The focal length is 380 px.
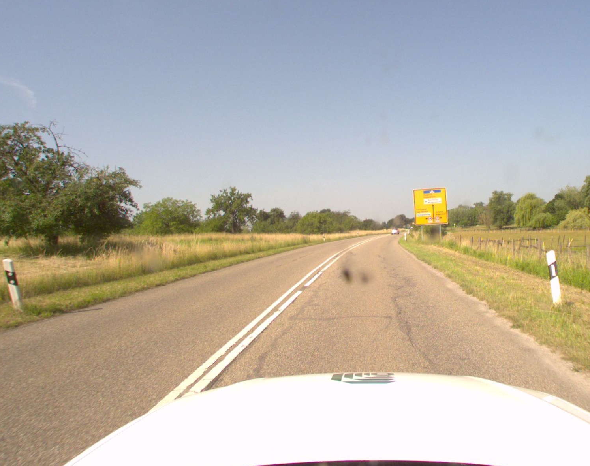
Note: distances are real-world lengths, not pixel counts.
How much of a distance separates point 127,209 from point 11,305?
17909mm

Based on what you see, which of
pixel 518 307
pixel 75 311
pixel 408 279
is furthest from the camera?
pixel 408 279

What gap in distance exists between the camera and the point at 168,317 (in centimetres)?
731

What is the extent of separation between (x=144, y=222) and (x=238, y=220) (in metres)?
16.6

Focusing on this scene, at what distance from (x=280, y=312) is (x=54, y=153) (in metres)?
22.4

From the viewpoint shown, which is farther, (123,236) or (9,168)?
(123,236)

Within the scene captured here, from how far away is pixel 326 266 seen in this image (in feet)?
51.3

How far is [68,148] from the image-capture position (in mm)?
23681

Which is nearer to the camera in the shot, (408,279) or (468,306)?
(468,306)

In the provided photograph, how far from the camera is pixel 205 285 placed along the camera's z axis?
1147cm

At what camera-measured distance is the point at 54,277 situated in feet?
36.4

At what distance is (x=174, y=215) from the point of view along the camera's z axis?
234 feet

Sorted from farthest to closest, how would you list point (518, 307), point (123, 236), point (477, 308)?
point (123, 236) > point (477, 308) > point (518, 307)

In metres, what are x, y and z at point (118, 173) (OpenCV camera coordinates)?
(-10.03, -3.49, 24.52)

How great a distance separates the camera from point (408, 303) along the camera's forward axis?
742 centimetres

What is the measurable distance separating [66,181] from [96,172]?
1.44 meters

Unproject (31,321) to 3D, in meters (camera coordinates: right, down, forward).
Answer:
(-4.51, 1.52, 7.62)

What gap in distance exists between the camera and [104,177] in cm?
2335

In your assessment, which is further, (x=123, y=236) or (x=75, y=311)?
(x=123, y=236)

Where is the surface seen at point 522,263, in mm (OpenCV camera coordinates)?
(9585, 1273, 14753)

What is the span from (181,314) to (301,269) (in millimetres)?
7584

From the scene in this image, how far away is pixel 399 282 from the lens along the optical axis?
404 inches

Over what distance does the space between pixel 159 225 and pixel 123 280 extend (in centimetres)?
5972
